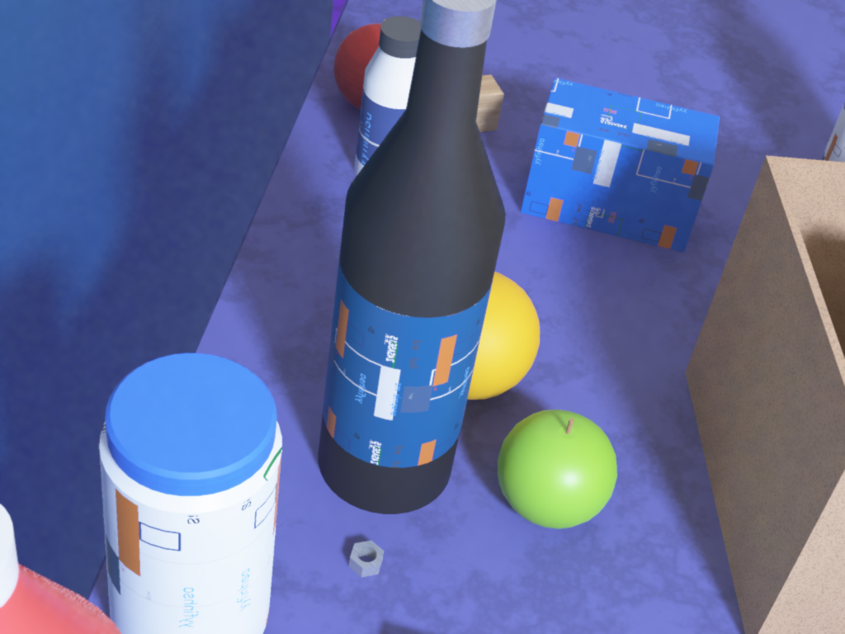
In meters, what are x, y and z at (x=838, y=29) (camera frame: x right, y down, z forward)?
(0.362, -0.250, 1.181)

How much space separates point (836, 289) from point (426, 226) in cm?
30.8

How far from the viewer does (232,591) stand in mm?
612

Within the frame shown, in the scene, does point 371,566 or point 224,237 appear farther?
point 224,237

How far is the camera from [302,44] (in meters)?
1.840

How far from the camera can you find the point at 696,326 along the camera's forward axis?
34.69 inches

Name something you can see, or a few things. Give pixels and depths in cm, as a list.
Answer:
- bottle (414, 280): 62.1 cm
- box (620, 164): 89.7 cm

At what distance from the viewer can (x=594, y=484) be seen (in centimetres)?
71.3

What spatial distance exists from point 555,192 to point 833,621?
14.01 inches

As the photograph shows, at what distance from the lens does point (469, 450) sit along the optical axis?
0.781 m

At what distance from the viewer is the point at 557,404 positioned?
81.5 cm

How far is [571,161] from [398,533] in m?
0.301

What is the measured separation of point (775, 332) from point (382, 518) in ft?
0.757

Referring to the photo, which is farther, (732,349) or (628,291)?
(628,291)

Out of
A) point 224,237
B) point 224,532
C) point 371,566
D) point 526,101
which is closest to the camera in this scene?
point 224,532

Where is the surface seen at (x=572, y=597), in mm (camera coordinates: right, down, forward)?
(79, 148, 716)

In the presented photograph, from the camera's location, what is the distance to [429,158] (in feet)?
1.955

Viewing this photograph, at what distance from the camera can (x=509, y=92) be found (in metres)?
1.049
